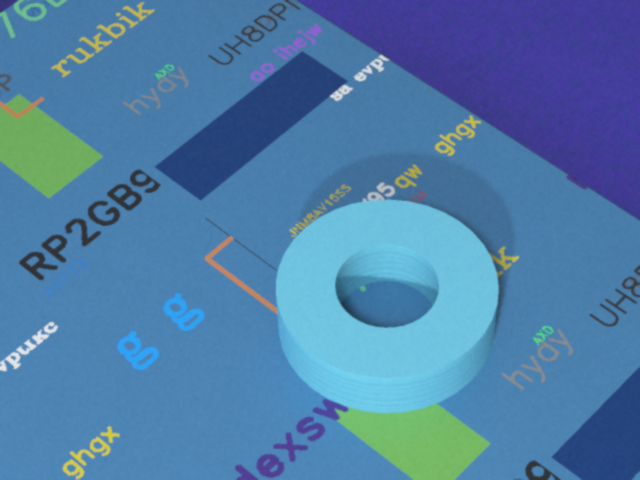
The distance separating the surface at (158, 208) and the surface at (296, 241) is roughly 59 mm.
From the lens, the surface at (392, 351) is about 533 mm away.
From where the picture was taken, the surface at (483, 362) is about 551 mm away.
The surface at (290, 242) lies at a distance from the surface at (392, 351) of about 68 mm.
